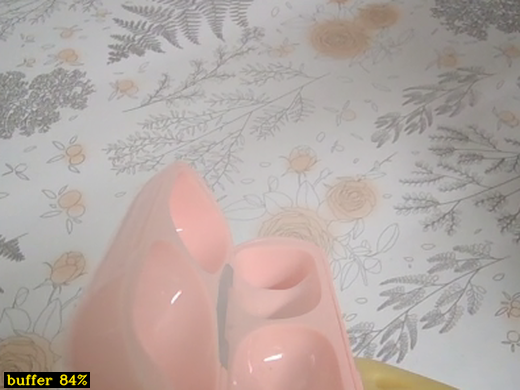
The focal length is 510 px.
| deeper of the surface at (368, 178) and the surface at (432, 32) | the surface at (432, 32) |
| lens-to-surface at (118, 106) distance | 33.6 centimeters |
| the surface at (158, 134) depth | 32.0 centimeters |
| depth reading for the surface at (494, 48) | 35.6 centimeters |
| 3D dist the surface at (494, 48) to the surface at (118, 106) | 26.3 centimeters |
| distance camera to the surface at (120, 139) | 31.8 centimeters |
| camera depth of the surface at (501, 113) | 31.7 centimeters |
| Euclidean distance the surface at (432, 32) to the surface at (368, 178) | 14.9 centimeters |
